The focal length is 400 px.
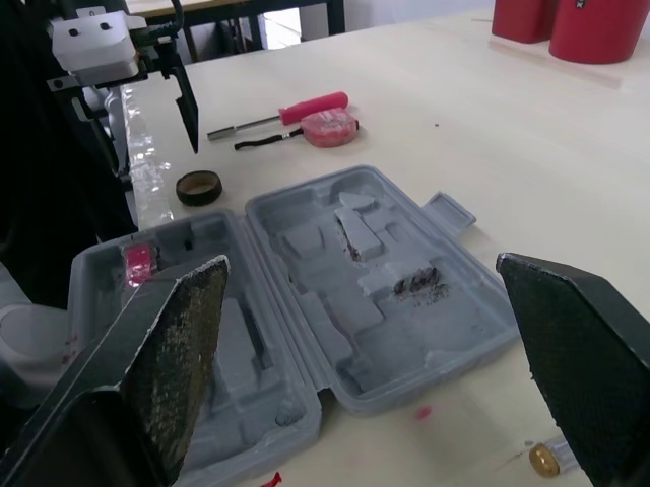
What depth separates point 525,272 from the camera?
0.09 m

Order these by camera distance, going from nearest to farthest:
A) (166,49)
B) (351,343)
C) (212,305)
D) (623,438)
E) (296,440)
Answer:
(623,438)
(212,305)
(296,440)
(351,343)
(166,49)

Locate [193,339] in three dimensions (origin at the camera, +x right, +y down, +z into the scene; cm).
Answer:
(-2.6, 1.8, 7.6)

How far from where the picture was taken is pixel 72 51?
0.24 m

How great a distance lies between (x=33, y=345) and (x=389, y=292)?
0.34 m

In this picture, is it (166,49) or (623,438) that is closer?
(623,438)

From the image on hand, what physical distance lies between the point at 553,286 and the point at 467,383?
0.15 meters

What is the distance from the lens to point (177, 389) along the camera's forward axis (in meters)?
0.07

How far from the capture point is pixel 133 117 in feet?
1.93

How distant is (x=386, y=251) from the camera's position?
11.11 inches

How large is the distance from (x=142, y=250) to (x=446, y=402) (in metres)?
0.23

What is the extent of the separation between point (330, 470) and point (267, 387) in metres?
0.05

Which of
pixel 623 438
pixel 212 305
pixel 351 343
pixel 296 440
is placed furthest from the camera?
pixel 351 343

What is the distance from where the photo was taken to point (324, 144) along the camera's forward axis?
424mm

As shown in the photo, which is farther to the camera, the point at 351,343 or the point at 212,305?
the point at 351,343

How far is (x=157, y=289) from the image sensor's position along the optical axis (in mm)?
69

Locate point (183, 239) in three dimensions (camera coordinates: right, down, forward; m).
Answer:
(-0.110, -0.003, 0.302)

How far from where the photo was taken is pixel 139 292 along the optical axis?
6.9 cm

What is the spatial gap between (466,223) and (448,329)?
94 millimetres

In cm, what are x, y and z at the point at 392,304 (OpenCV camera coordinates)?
(4.0, 3.7, 24.3)

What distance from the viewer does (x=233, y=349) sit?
226 mm

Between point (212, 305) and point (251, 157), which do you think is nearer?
point (212, 305)
